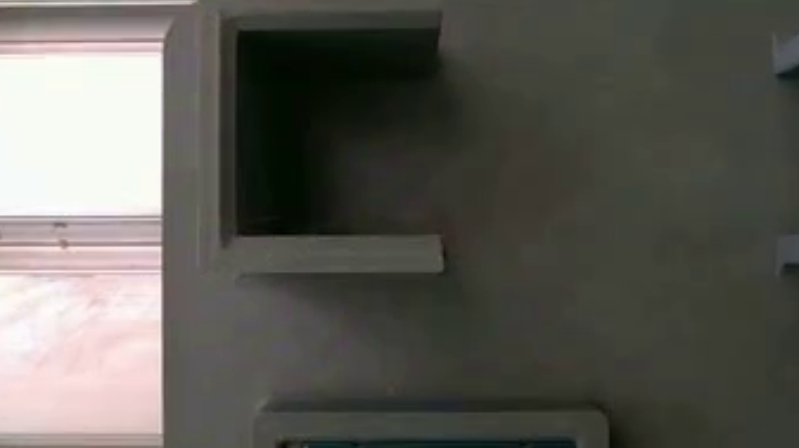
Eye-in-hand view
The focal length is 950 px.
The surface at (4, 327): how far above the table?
Relative to the table, the height of the surface at (4, 327) is 0.0 cm.

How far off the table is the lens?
The camera is 17.3 cm above the table.

